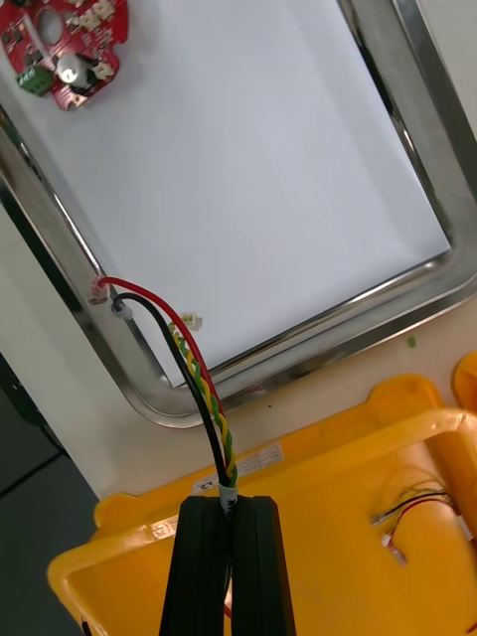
Question: From the camera, how far is the yellow bin at pixel (x=327, y=468)? Report lengths in inches.
Answer: 9.0

Question: From the camera, how far is the spot at (x=53, y=58)? Report lengths in inches.
Answer: 9.4

Question: How far is the spot at (x=399, y=495) from where the picture was taken? Report lengths in inches.
Answer: 11.8

